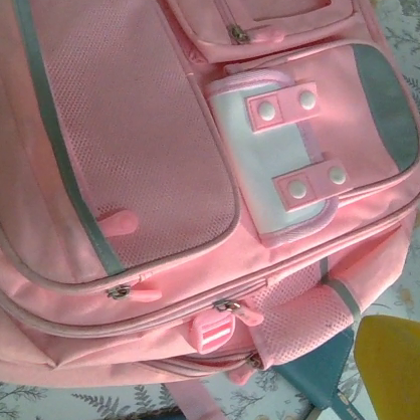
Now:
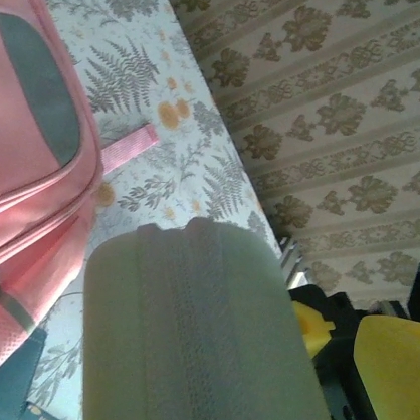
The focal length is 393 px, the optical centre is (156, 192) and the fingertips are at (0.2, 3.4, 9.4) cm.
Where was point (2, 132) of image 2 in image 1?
[353, 138]
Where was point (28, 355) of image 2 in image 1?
[341, 346]
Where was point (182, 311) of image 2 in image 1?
out of view
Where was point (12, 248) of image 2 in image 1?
[350, 238]
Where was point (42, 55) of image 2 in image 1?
[387, 76]
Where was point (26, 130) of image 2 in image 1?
[370, 138]
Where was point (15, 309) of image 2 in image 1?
[344, 294]
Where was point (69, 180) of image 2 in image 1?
[402, 187]
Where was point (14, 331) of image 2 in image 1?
[343, 312]
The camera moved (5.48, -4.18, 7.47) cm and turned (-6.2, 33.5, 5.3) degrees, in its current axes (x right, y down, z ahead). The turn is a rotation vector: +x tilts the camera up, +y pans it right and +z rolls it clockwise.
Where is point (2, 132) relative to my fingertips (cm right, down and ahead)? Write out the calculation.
Same point in image 1: (353, 138)
Lens distortion: small
Corrected for the turn = (353, 138) rotated by (6.2, -33.5, -5.3) degrees = (103, 94)
Shift in x = 103 - 2 = 101 px
Pixels from centre = 103 - 156 = -53 px
Depth = (focal length * move right - pixels from centre * move ahead) / shift = (393 * 5.48 - (-53) * 7.47) / 101 = (2153.64 - (-395.91)) / 101 = 2549.55 / 101 = 25.2 cm
Right of the camera = (x - centre x) * depth / focal length = (2 - 156) * 25.2 / 393 = -9.9 cm
Down from the camera = (y - centre y) * depth / focal length = (132 - 192) * 25.2 / 393 = -3.8 cm
From the fingertips = (right, down, depth) - fingertips = (-9.9, -3.8, 25.2) - (0.2, 3.4, 9.4) = (-10.1, -7.2, 15.8) cm
If I closed now, would that point be between the fingertips? no
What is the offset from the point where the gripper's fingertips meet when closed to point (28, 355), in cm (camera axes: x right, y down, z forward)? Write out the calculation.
Same point in image 1: (341, 346)
Lens distortion: small
Corrected for the turn = (341, 346) rotated by (6.2, -33.5, -5.3) degrees = (107, 281)
Shift in x = 107 - 28 = 79 px
Pixels from centre = 107 - 156 = -49 px
Depth = (focal length * move right - pixels from centre * move ahead) / shift = (393 * 5.48 - (-49) * 7.47) / 79 = (2153.64 - (-366.03)) / 79 = 2519.67 / 79 = 31.9 cm
Right of the camera = (x - centre x) * depth / focal length = (28 - 156) * 31.9 / 393 = -10.4 cm
Down from the camera = (y - centre y) * depth / focal length = (355 - 192) * 31.9 / 393 = 13.2 cm
From the fingertips = (right, down, depth) - fingertips = (-10.4, 13.2, 31.9) - (0.2, 3.4, 9.4) = (-10.6, 9.8, 22.5) cm
If I closed now, would that point be between the fingertips? no
